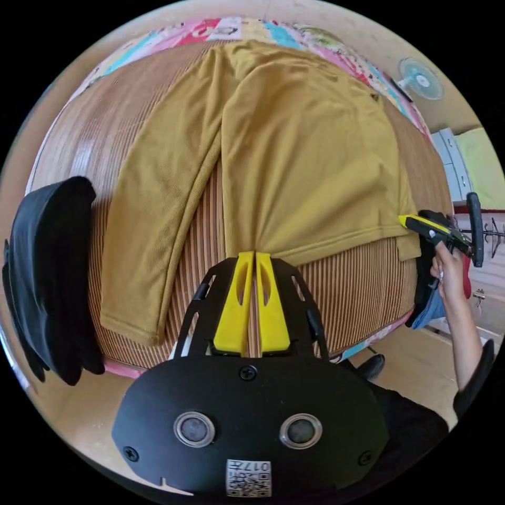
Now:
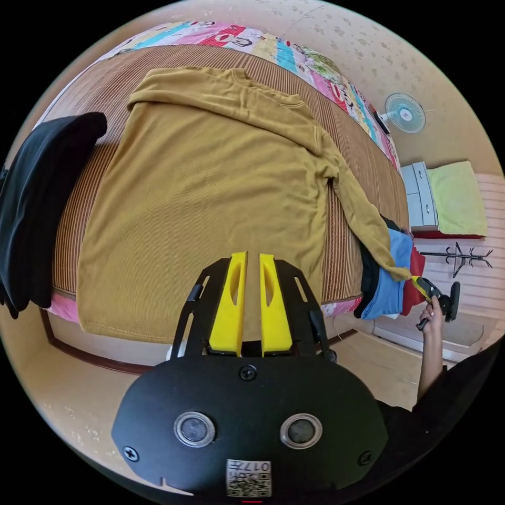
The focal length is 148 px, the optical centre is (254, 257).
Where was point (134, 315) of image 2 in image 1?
hidden
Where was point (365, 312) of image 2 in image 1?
[417, 322]
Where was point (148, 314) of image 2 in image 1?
hidden
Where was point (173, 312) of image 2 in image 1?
hidden
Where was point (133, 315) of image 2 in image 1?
hidden
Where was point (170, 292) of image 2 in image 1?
hidden
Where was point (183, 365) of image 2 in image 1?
on the gripper
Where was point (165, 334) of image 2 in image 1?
hidden
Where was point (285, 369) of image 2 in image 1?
on the gripper
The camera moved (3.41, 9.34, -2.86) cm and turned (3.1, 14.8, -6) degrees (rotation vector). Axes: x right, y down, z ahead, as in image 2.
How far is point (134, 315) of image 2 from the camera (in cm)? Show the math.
Match in image 1: hidden, so can't triangulate
Depth by eye: about 17.2 cm
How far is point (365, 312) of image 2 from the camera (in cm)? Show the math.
Match in image 1: (417, 322)
Lens distortion: too large to triangulate
Depth by eye: about 41.5 cm
